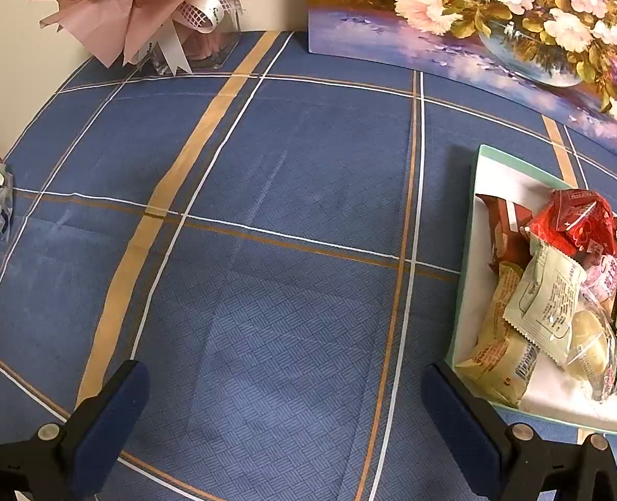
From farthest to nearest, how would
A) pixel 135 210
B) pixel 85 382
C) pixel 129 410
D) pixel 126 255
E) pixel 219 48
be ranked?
pixel 219 48 → pixel 135 210 → pixel 126 255 → pixel 85 382 → pixel 129 410

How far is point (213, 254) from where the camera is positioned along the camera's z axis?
0.853 feet

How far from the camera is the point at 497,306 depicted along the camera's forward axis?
20.5 centimetres

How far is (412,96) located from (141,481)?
1.578 ft

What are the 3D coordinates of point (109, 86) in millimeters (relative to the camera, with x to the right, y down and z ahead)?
(-323, -283, 411)

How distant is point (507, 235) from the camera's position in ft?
0.759

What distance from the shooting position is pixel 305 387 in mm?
210

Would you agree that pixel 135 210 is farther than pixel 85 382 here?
Yes

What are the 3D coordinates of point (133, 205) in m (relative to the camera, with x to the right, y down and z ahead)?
(-0.174, -0.048, 0.288)

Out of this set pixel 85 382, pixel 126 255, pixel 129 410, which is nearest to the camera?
pixel 129 410

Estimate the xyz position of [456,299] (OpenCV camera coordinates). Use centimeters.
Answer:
(11.9, 3.7, 23.6)

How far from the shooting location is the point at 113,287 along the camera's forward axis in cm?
24.7

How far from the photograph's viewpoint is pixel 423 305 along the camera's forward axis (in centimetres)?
23.7

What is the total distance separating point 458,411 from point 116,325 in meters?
0.258

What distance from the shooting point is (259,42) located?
431 millimetres

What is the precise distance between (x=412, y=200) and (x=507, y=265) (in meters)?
0.104

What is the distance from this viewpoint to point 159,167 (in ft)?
1.016

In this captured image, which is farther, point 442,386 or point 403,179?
point 403,179

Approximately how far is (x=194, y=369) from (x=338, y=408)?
0.356ft

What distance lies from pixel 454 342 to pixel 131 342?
9.60 inches

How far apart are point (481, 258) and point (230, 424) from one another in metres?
0.240

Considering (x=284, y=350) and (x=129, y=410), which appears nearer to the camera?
(x=129, y=410)

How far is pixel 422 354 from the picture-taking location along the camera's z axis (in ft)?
0.718
